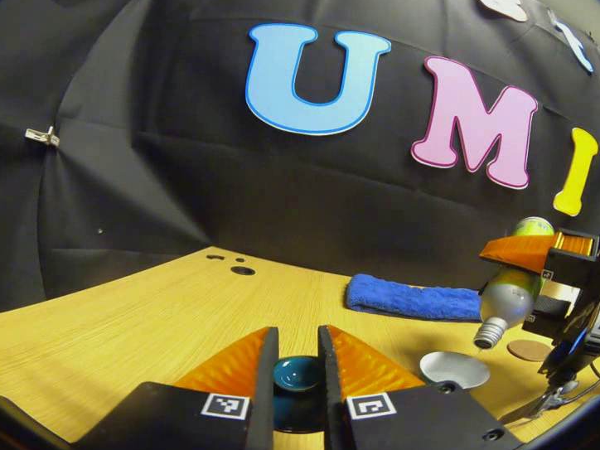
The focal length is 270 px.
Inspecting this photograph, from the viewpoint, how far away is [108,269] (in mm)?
558

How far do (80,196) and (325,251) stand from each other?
63.0 centimetres

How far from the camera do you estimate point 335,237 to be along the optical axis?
0.63 meters

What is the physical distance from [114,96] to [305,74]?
18.98 inches

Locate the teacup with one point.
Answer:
[454,368]

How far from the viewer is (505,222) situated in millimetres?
560

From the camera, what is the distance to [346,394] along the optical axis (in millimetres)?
73

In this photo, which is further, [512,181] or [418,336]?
[512,181]

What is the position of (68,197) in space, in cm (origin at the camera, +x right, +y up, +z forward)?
(-54.7, 6.3, 44.8)

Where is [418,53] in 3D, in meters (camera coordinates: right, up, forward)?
(0.296, 0.475, 0.479)

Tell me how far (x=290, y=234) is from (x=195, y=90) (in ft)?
1.55

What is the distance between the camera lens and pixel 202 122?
1.831 feet

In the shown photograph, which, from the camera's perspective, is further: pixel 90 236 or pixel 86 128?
pixel 90 236

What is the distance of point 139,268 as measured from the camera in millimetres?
622

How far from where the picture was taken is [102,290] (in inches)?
11.21

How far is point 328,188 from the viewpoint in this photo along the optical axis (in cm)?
59.3

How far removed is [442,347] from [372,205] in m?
0.38

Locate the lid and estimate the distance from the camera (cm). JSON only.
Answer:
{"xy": [298, 373], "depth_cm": 10.5}

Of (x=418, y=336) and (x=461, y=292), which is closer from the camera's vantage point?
(x=418, y=336)
